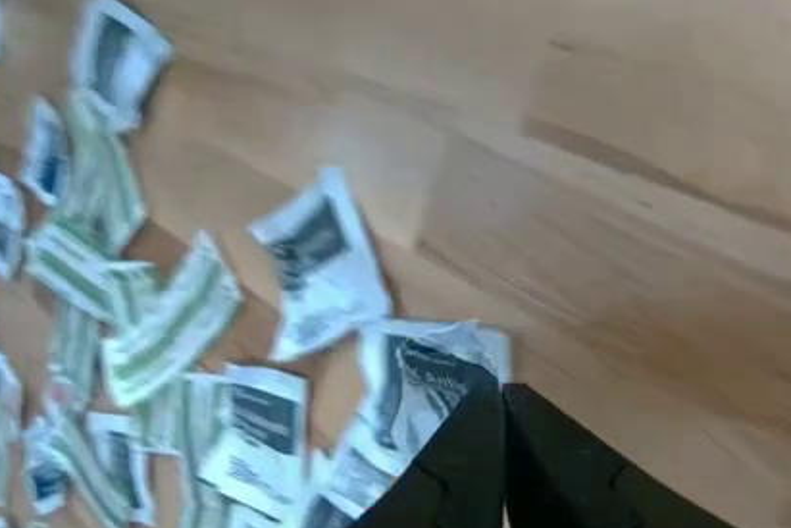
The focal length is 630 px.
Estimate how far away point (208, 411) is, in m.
0.251
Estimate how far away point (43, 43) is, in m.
0.323
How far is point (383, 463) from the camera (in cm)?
19.7
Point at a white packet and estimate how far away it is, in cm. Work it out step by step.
Location: (314, 239)
Edge pixels: (288, 202), (334, 341)
Span in pixels = √((334 − 288)² + (341 − 202)²) = 146 px
True span ≈ 5.2 cm
Distance from the camera = focal length × true span ÷ span in pixels = 630 × 5.2 ÷ 146 = 22.4 cm
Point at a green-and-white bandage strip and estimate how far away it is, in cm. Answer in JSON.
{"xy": [156, 349], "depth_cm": 26.7}
